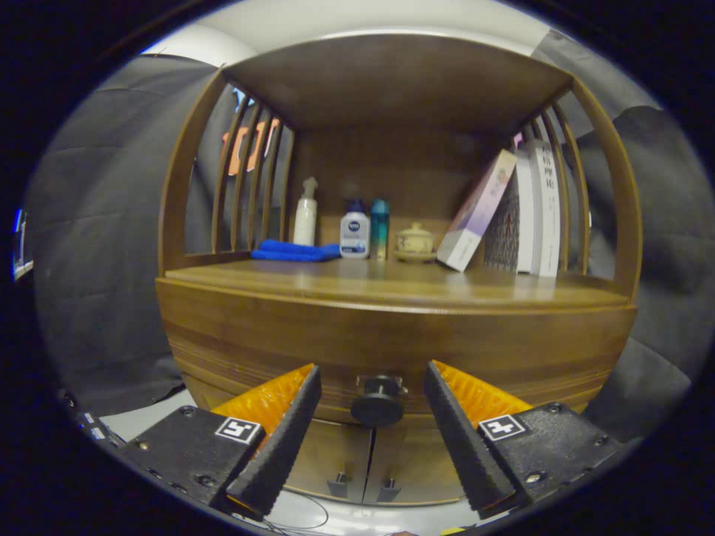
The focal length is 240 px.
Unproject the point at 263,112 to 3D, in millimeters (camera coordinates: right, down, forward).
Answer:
(-204, -372, 363)

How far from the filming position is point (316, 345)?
17.4 centimetres

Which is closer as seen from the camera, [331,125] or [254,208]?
[254,208]

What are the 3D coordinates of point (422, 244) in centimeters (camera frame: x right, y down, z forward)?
(11.8, -4.9, 42.2)

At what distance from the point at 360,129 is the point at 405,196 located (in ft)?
0.754

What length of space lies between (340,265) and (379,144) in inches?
14.00

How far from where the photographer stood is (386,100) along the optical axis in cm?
35.5

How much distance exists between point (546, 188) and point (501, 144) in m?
0.271

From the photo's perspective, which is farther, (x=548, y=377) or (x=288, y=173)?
(x=288, y=173)

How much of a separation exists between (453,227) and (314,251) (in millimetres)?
266

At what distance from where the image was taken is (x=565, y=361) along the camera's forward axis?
0.134 m

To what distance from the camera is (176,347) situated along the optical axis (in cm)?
21.5

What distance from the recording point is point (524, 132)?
33.2 centimetres

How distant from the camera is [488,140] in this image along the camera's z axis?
437 mm

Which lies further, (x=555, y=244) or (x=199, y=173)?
(x=199, y=173)

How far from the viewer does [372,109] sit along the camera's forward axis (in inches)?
15.53

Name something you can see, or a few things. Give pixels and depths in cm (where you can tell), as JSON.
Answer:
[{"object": "counter", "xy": [396, 286]}, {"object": "saucer", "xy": [415, 258], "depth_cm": 42.8}, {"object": "white pump bottle", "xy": [305, 216], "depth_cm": 48.7}, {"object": "wide brown wooden drawer", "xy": [396, 350], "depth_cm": 16.2}, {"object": "folded blue cloth", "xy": [296, 251], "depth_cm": 39.7}, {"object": "pale purple-and-white box", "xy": [478, 212], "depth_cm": 30.8}]

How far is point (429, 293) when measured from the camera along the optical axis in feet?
0.589
